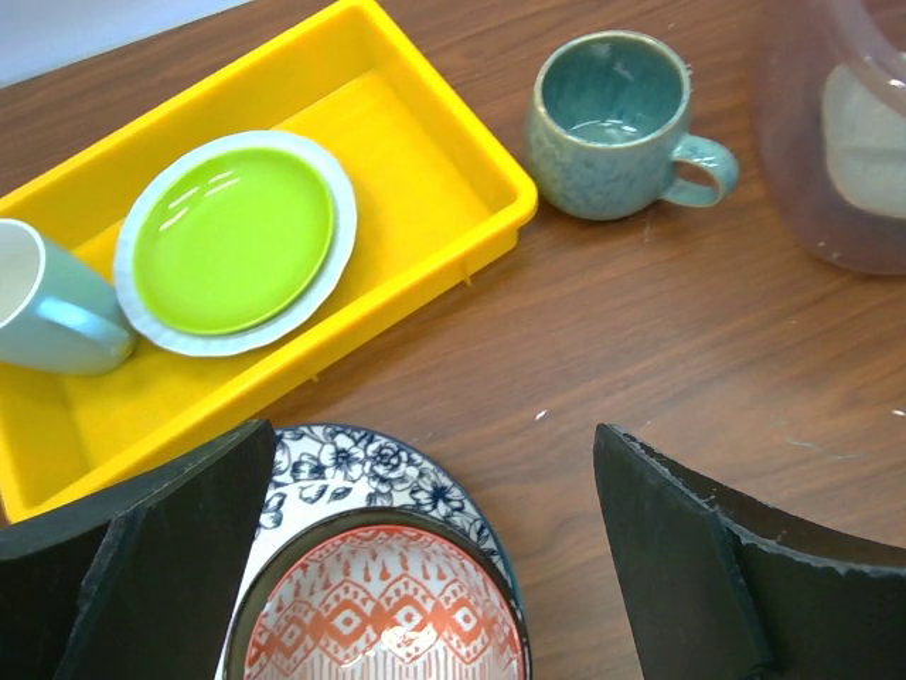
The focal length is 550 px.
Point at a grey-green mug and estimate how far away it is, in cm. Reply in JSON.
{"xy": [612, 98], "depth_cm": 39.4}
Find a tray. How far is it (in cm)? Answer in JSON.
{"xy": [344, 81], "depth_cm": 46.7}
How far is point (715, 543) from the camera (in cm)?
7.9
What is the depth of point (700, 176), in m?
0.397
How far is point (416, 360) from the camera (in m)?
0.381
